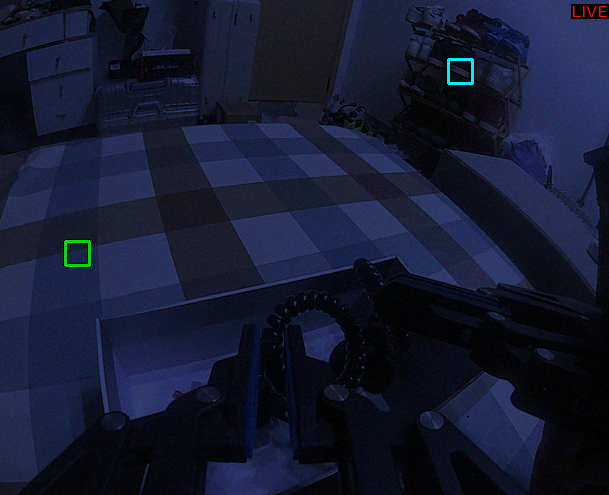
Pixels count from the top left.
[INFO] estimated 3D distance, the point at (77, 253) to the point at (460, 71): 1579 millimetres
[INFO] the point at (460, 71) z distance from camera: 1156 millimetres
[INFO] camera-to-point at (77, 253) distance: 213 millimetres
